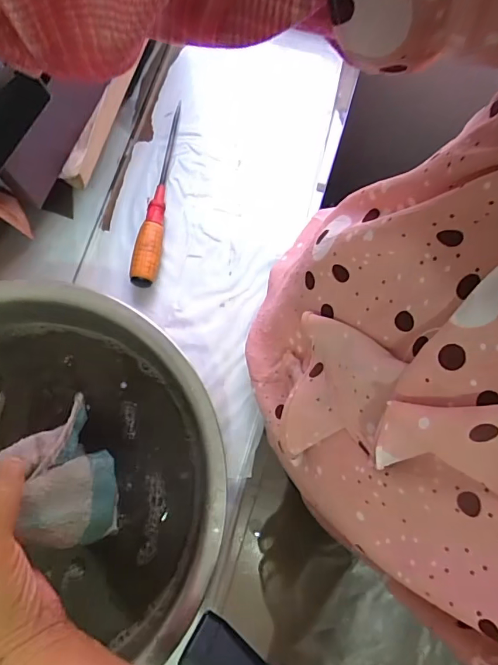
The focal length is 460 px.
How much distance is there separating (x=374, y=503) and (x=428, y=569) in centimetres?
4.3

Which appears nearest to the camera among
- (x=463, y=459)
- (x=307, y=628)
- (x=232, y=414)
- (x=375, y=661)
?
(x=463, y=459)

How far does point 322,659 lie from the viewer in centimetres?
73.4

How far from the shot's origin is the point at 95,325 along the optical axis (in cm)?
43.2

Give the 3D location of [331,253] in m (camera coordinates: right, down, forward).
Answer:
(0.051, -0.049, 0.284)

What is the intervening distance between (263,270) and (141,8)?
0.359m

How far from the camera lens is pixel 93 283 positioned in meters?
0.501

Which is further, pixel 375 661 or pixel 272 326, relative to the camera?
pixel 375 661

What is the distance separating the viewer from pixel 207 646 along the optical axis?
266mm

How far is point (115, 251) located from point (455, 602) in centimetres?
43.3

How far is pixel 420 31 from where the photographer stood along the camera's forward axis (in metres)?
0.164

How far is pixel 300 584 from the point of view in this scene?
83.7 cm

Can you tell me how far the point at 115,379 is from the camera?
1.418ft

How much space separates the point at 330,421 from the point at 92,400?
237 millimetres

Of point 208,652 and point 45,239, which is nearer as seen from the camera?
point 208,652

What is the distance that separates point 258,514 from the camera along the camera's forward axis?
1.204 metres

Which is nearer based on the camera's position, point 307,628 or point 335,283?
point 335,283

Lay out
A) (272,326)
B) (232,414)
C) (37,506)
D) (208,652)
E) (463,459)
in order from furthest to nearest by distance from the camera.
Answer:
(232,414) > (272,326) > (37,506) > (208,652) > (463,459)

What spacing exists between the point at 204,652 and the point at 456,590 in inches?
5.77

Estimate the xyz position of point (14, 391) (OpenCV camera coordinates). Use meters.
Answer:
(-0.218, 0.055, 0.426)

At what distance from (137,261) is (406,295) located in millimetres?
298

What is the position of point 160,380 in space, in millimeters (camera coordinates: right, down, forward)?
(-83, 44, 427)

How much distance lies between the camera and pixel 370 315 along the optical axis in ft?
0.916
